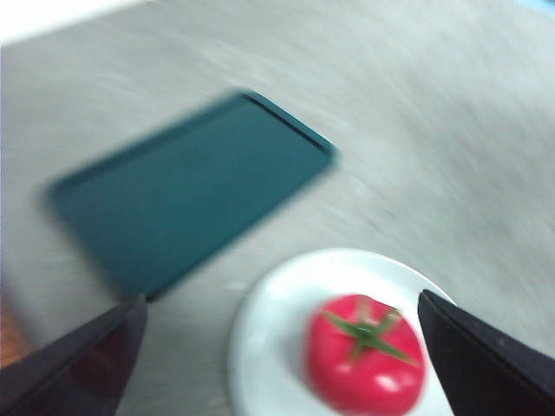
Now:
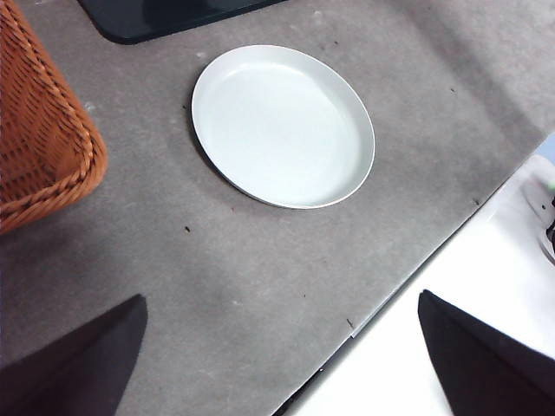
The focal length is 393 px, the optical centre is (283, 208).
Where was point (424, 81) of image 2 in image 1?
[513, 229]
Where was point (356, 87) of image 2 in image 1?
[432, 266]
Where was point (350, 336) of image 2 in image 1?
out of view
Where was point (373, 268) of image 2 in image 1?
out of view
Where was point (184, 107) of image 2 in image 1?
[223, 370]
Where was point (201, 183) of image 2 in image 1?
out of view
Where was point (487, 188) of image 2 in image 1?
out of view
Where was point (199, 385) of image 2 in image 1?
out of view
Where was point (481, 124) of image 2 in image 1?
out of view
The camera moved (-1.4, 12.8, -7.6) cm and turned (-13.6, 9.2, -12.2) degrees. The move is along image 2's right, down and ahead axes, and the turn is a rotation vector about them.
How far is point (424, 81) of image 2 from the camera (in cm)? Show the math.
Same point in image 1: (513, 229)
Lens distortion: small
With the camera's turn undone = (513, 229) rotated by (13.6, -9.2, 12.2) degrees = (436, 176)
Disparity in y = 176 - 81 = 95 px
Pixels from centre = 176 - 208 = -32 px
Depth = (focal length * move down - pixels from centre * move ahead) / disparity = (393 * 12.8 - (-32) * (-7.6)) / 95 = (5030.4 - 243.2) / 95 = 4787.2 / 95 = 50.4 cm
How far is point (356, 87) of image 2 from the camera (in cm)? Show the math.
Same point in image 1: (432, 266)
Lens distortion: small
With the camera's turn undone = (432, 266) rotated by (13.6, -9.2, 12.2) degrees = (357, 194)
Disparity in y = 194 - 87 = 107 px
Pixels from centre = 194 - 208 = -14 px
Depth = (focal length * move down - pixels from centre * move ahead) / disparity = (393 * 12.8 - (-14) * (-7.6)) / 107 = (5030.4 - 106.4) / 107 = 4924 / 107 = 46.0 cm
